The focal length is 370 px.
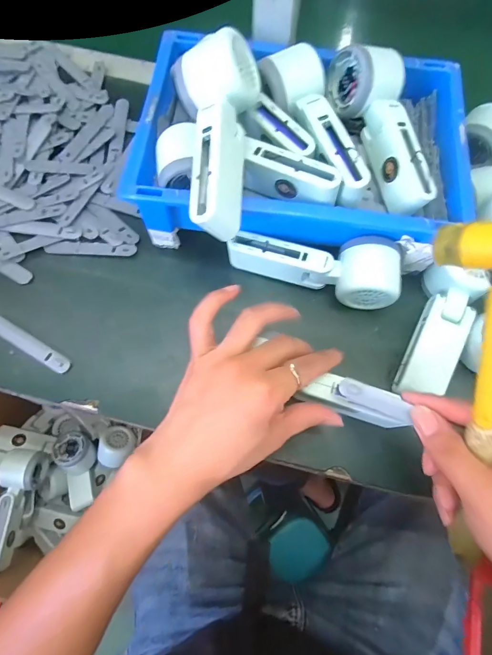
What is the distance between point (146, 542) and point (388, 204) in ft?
1.130

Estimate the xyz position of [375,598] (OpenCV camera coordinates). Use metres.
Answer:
(0.152, 0.319, 0.435)

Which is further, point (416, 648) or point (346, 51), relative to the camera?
point (416, 648)

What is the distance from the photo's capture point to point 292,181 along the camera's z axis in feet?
1.048

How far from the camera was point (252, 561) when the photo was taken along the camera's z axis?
0.476 meters

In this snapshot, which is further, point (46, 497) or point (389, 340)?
point (46, 497)

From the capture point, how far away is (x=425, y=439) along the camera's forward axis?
26.2 cm

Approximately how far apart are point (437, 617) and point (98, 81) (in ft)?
2.509

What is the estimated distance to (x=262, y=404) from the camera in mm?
245

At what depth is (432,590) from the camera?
0.440m

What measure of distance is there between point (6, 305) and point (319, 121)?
0.348 m

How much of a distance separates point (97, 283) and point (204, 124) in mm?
190

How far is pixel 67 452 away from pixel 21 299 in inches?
13.29

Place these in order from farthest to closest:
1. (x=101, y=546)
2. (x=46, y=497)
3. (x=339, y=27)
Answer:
1. (x=339, y=27)
2. (x=46, y=497)
3. (x=101, y=546)

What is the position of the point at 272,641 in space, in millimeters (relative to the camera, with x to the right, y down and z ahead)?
(26, 315, 370)

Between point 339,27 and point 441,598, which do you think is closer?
point 441,598

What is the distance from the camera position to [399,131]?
1.091ft

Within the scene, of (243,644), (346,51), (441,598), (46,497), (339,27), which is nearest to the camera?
(346,51)

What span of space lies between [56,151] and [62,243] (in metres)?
0.120

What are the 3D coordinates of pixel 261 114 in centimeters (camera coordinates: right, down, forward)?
(1.4, -19.4, 33.7)

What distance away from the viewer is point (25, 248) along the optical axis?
0.388m

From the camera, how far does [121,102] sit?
44.8cm

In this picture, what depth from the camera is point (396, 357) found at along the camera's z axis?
0.360m
